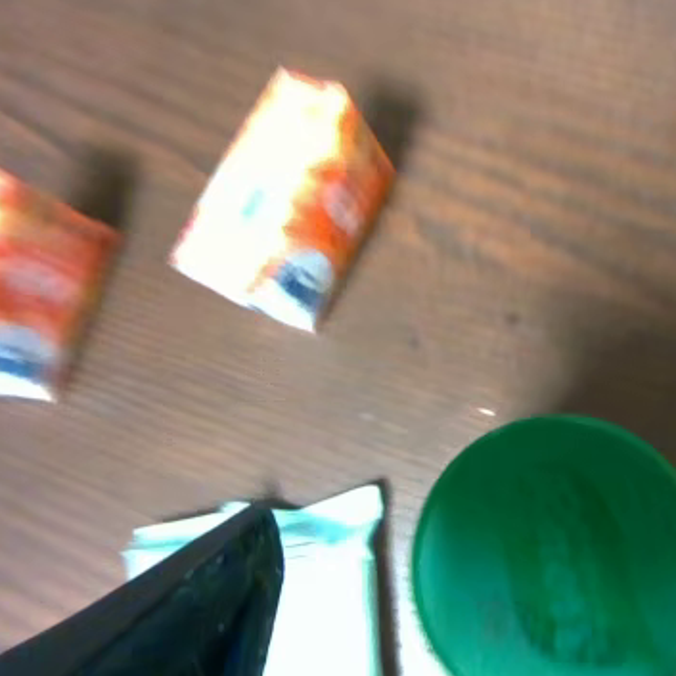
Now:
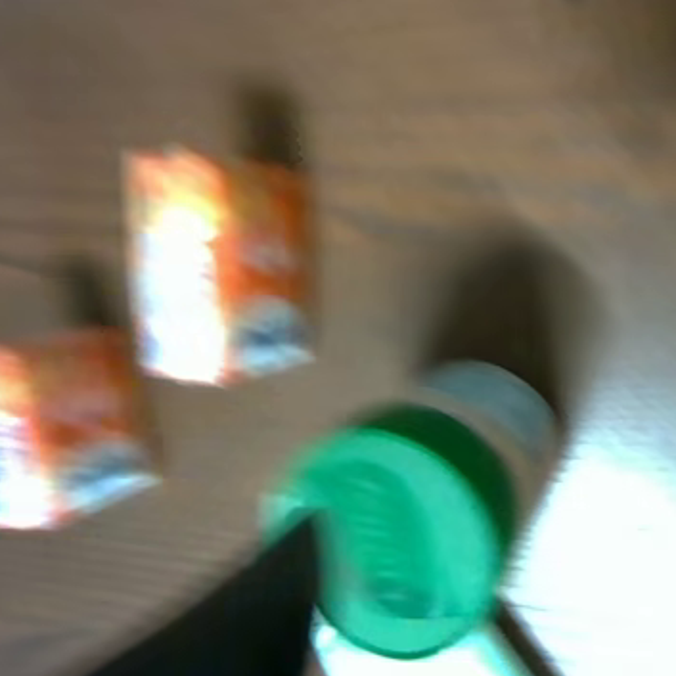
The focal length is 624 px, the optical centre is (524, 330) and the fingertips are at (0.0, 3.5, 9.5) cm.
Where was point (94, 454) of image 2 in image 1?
[17, 337]
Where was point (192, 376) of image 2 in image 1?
[208, 283]
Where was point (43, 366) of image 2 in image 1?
[29, 215]
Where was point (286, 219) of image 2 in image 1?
[372, 198]
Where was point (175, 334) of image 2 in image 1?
[221, 232]
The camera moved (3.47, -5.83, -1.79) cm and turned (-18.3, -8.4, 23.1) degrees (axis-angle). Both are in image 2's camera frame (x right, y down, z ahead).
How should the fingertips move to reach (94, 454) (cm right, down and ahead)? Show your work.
Same point in image 1: (17, 337)
Lens distortion: small
With the camera's turn undone = (17, 337) rotated by (18.3, 8.4, -23.1) degrees = (153, 313)
Parallax in y = 313 - 454 = -141 px
Pixels from centre = 313 - 330 = -17 px
Depth = (focal length * move down - pixels from centre * move ahead) / parallax = (624 * (-5.83) - (-17) * (-1.79)) / (-141) = (-3637.92 - 30.43) / (-141) = -3668.35 / (-141) = 26.0 cm
Right of the camera ≈ -18.2 cm
Down from the camera ≈ 5.3 cm
From the fingertips = (right, down, depth) - fingertips = (-18.2, 5.3, 26.0) - (0.0, 3.5, 9.5) = (-18.2, 1.8, 16.5) cm
Would closing now pinch that exact spot? no
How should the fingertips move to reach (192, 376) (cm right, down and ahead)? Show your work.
Same point in image 1: (208, 283)
Lens distortion: small
With the camera's turn undone = (208, 283) rotated by (18.3, 8.4, -23.1) degrees = (271, 198)
Parallax in y = 198 - 376 = -178 px
Pixels from centre = 198 - 330 = -132 px
Depth = (focal length * move down - pixels from centre * move ahead) / parallax = (624 * (-5.83) - (-132) * (-1.79)) / (-178) = (-3637.92 - 236.28) / (-178) = -3874.2 / (-178) = 21.8 cm
Right of the camera = (x - centre x) * depth / focal length = (192 - 524) * 21.8 / 624 = -11.6 cm
Down from the camera = (y - centre y) * depth / focal length = (376 - 330) * 21.8 / 624 = 1.6 cm
From the fingertips = (right, down, depth) - fingertips = (-11.6, 1.6, 21.8) - (0.0, 3.5, 9.5) = (-11.6, -1.9, 12.3) cm
Would closing now pinch that exact spot? no
